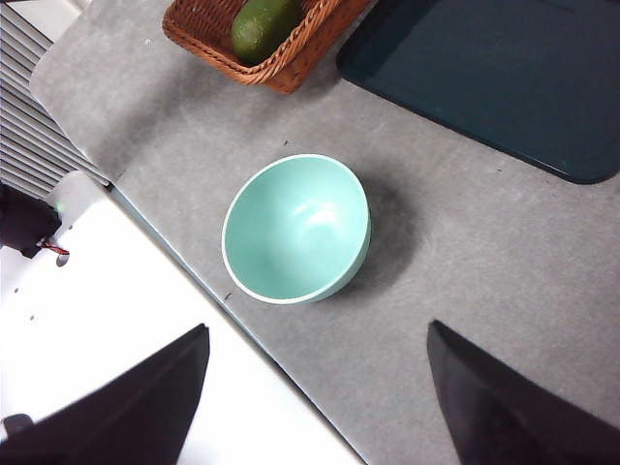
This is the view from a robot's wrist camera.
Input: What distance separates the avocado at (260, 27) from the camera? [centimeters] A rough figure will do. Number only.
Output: 41
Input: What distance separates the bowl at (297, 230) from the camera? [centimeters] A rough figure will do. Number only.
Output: 38
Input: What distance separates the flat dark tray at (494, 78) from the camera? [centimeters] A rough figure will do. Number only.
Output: 36
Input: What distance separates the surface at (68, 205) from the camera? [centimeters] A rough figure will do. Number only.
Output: 52
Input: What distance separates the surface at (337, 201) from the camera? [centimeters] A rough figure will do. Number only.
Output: 36
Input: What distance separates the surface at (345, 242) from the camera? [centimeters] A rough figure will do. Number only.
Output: 36
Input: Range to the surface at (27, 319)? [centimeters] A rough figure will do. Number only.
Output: 48
